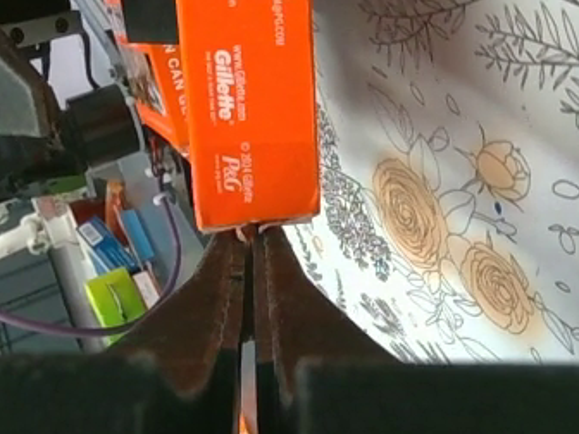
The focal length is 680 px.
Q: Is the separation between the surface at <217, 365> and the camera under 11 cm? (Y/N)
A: Y.
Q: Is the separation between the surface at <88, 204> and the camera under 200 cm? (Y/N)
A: Y.
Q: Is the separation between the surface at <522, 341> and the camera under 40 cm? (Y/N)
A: Y.
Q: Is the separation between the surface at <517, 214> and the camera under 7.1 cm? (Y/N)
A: N.
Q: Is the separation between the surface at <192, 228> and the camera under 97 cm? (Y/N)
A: Y.
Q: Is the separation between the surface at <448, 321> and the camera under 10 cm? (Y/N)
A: N.
